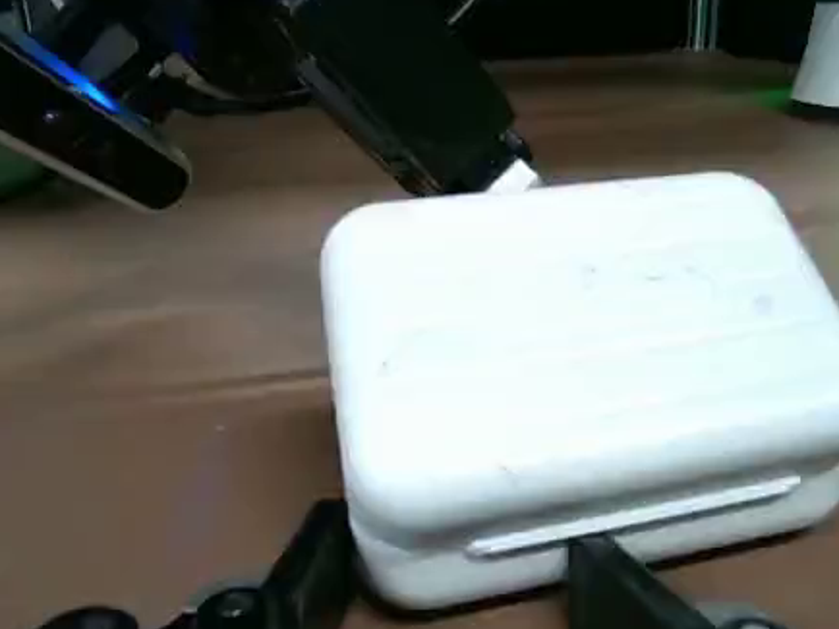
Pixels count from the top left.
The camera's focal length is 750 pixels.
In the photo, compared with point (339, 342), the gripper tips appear lower.
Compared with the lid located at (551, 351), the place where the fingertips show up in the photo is lower.
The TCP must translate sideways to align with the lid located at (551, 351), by 0.017m to the right.
